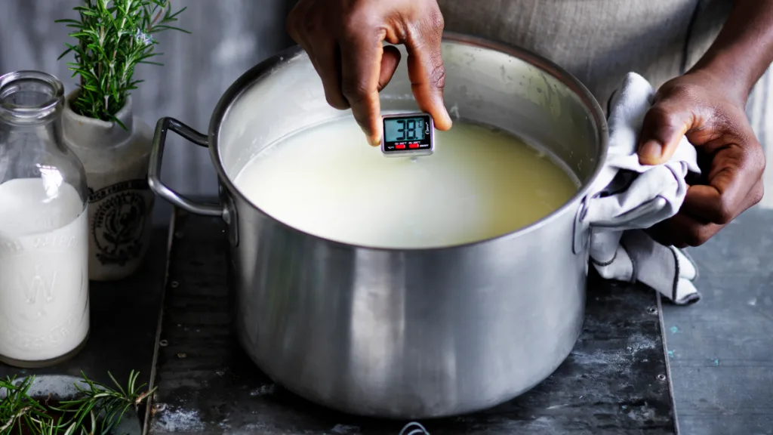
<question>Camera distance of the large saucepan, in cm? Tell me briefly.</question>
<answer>Close to 90.1 centimetres.</answer>
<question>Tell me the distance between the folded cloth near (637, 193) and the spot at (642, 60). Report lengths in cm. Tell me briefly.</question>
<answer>Somewhere around 24.5 centimetres.</answer>
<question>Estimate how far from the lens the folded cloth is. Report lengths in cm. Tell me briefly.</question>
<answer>Roughly 99.5 centimetres from the viewpoint.</answer>
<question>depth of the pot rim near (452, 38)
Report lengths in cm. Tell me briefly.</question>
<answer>Depth: 108.6 centimetres.</answer>
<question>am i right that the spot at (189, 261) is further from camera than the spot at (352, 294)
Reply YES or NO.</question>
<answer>YES</answer>
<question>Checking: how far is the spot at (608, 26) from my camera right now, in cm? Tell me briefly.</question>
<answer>117.7 centimetres.</answer>
